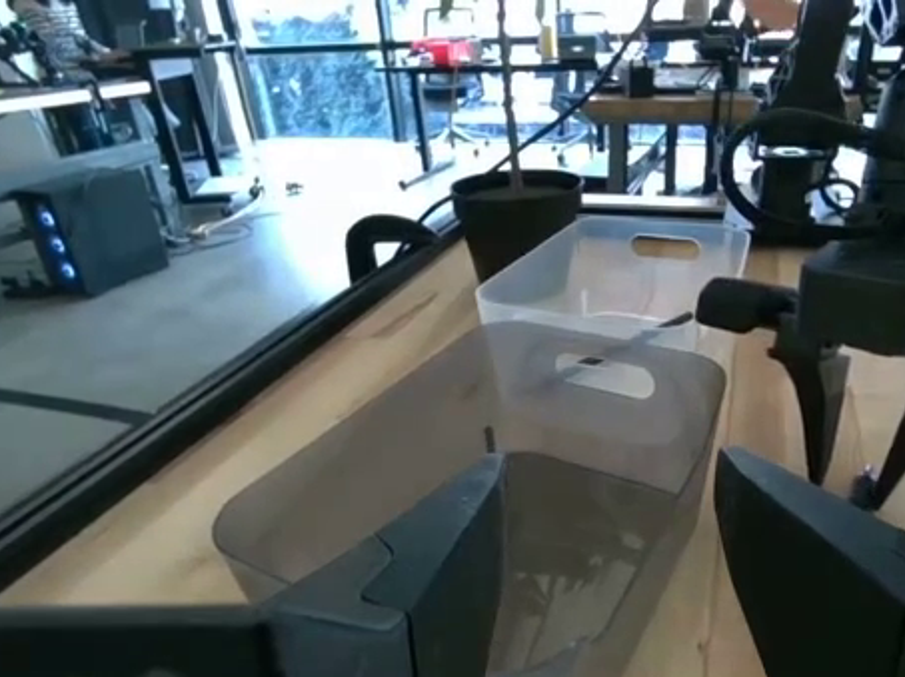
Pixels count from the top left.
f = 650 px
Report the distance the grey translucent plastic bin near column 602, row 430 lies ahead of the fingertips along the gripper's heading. 23.2 centimetres.
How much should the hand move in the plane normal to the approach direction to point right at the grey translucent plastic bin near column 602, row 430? Right 1.9 centimetres; down 10.2 centimetres.
